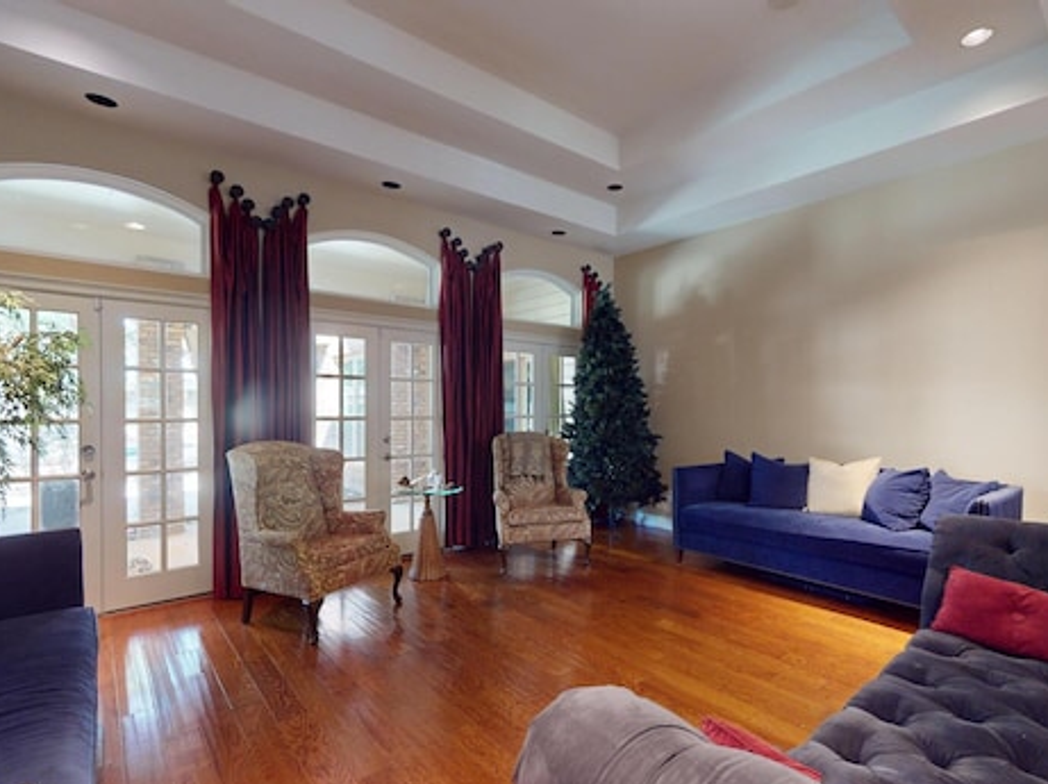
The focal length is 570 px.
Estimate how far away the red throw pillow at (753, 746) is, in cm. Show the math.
Opposite edges: (701, 730), (820, 774)
True size ~ 21.4 cm
Size in pixels = sqrt((820 - 701)**2 + (774 - 730)**2) = 127 px
Depth = focal length * true size / size in pixels = 570 * 21.4 / 127 = 96.0 cm
